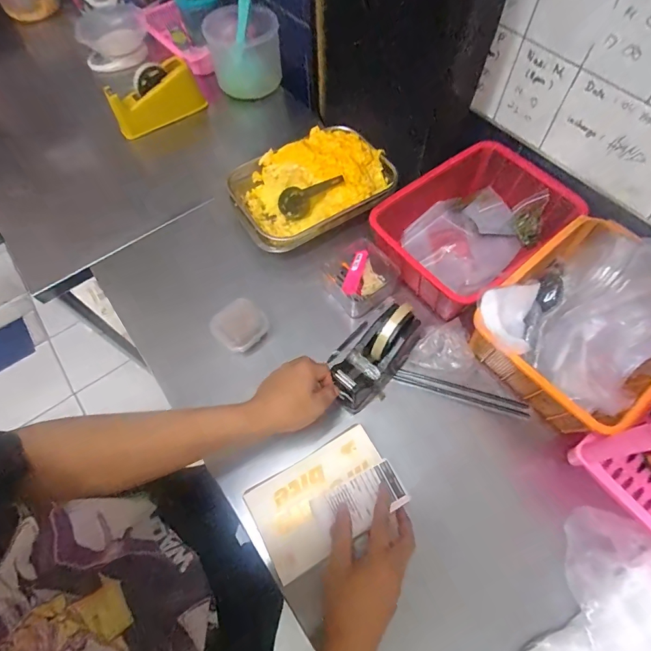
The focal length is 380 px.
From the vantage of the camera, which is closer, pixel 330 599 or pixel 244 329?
pixel 330 599

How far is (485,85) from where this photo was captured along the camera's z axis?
2.041 feet

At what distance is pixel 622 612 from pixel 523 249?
1.706ft

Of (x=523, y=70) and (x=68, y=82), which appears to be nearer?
(x=523, y=70)

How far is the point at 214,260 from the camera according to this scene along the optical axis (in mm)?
850

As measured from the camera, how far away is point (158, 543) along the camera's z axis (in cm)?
42.7

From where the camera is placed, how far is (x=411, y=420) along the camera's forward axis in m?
0.572

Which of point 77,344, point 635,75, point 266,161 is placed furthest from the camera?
point 77,344

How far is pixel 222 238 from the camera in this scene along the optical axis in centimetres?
83.8

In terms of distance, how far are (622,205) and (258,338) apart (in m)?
0.581

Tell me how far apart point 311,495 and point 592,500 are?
36.1 centimetres

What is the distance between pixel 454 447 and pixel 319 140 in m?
0.615

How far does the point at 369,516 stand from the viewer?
45.0cm

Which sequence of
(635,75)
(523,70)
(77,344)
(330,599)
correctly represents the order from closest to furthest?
(330,599) → (635,75) → (523,70) → (77,344)

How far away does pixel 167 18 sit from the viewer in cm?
104.2

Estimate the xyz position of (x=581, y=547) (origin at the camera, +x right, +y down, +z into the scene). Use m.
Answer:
(0.300, 0.260, 0.448)

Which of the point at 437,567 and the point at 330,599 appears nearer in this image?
the point at 330,599

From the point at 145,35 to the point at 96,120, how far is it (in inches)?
24.99

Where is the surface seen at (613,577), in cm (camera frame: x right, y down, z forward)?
(33.3, 29.1, 44.2)

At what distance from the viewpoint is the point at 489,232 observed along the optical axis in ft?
2.261

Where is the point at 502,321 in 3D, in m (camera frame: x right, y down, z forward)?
(0.237, -0.006, 0.511)

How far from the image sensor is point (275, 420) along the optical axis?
16.94 inches

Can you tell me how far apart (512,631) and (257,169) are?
2.665 ft
